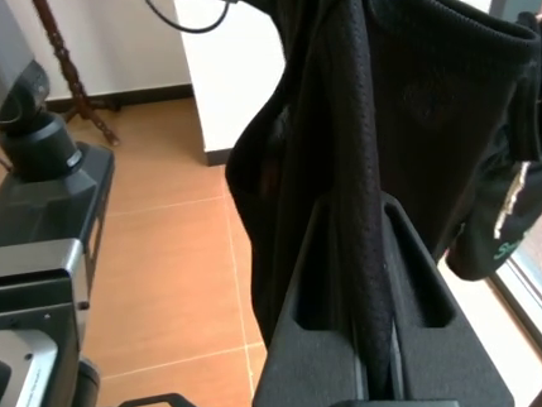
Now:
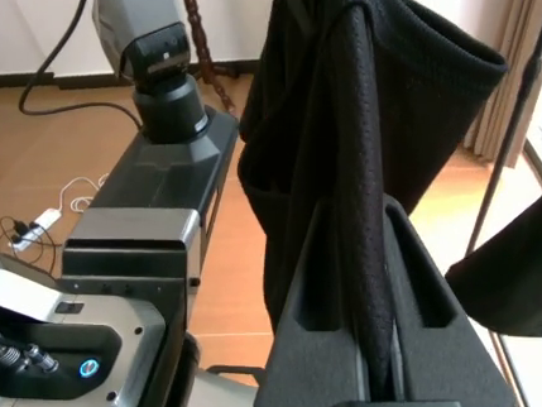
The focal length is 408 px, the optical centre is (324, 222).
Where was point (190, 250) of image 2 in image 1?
[75, 277]
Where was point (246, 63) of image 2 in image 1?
[128, 95]
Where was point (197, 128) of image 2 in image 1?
[70, 163]
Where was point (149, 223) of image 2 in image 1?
[29, 257]
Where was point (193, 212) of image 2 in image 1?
[75, 241]
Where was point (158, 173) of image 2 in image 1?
[34, 210]
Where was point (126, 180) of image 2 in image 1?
[0, 220]
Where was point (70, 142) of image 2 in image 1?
out of view
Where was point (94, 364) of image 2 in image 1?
out of view
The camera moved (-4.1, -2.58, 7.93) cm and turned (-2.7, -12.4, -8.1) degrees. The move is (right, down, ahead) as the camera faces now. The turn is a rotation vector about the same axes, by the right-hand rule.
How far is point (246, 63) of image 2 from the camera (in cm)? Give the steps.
Same point in image 1: (128, 95)
Lens distortion: small
Without the rotation = (128, 95) rotated by (2.7, 12.4, 8.1) degrees = (245, 64)
Parallax in x = 245 - 246 = -1 px, too small to triangulate
Depth by eye ≈ 240.9 cm
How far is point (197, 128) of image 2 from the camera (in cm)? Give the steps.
Same point in image 1: (70, 163)
Lens distortion: small
Without the rotation = (70, 163) rotated by (2.7, 12.4, 8.1) degrees = (188, 124)
Parallax in x = 188 - 197 = -9 px, too small to triangulate
Depth by eye ≈ 56.2 cm
